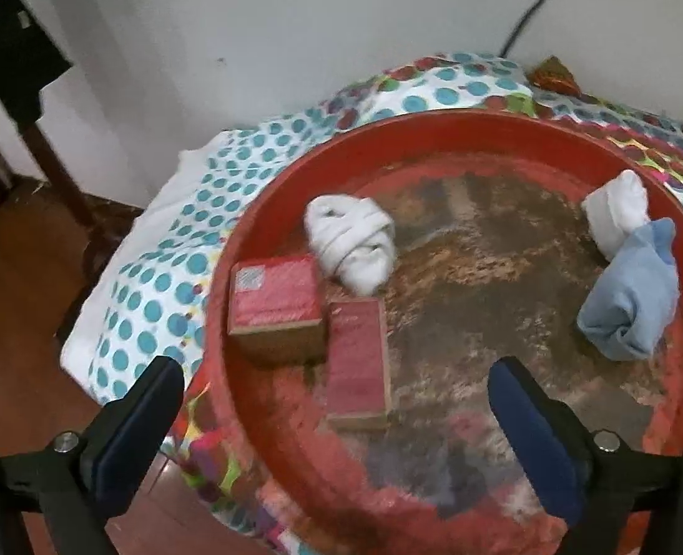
Query: Which has more distance from the camera: the spot at <58, 386> or the spot at <331, 91>?
(A) the spot at <331, 91>
(B) the spot at <58, 386>
Result: (B)
Query: Which has more distance from the camera: the spot at <133, 130> or the spot at <610, 95>?
(A) the spot at <133, 130>
(B) the spot at <610, 95>
Result: (A)
Query: Which has more distance from the camera: the spot at <189, 110> or the spot at <267, 409>?
(A) the spot at <267, 409>
(B) the spot at <189, 110>
Result: (B)
Query: Give the 3D distance separating the spot at <267, 409> and the spot at <189, 110>.
(A) 9.5 inches
(B) 27.0 inches
(C) 5.6 inches
(D) 16.0 inches
Result: (B)
Query: What distance is the spot at <430, 359> from the camera at?
(A) 4.5 inches
(B) 8.0 inches
Result: (B)
